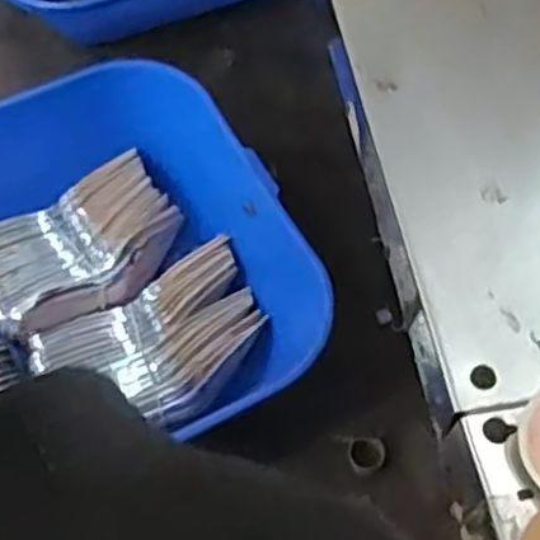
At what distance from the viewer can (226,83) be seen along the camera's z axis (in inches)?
55.90

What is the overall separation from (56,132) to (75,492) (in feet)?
3.488

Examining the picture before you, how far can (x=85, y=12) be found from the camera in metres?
1.287

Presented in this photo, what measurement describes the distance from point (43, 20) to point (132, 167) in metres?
0.311

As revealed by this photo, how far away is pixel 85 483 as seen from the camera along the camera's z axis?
0.527 feet

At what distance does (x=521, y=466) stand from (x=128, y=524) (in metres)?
0.205

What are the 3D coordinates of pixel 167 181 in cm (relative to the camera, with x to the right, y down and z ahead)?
(-13.5, -11.9, 119.2)

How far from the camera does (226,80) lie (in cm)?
142.3

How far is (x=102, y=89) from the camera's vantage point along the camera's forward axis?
3.834ft

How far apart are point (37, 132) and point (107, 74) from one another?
0.385ft

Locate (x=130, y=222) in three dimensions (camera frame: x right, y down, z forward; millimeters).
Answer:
(-182, -62, 1182)

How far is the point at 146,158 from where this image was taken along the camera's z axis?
1199 millimetres

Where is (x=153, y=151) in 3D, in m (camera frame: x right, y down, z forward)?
(-0.154, -0.158, 1.194)

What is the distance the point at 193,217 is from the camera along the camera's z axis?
1.171 m

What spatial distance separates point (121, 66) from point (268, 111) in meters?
0.306

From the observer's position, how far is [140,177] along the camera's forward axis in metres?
1.202

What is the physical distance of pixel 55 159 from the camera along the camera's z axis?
117.9 centimetres
